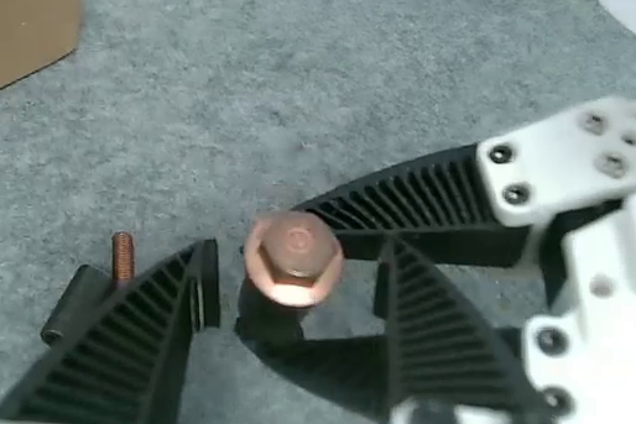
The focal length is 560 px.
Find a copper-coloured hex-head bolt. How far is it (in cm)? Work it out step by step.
Location: (293, 250)
Opposite edges: (245, 259), (343, 259)
Size in pixels = 343 − 245 = 98 px
True size ≈ 2.1 cm
Distance = focal length × true size / size in pixels = 560 × 2.1 / 98 = 12.0 cm
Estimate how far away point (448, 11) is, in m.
0.511
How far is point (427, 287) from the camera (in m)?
0.108
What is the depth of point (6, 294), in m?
0.245
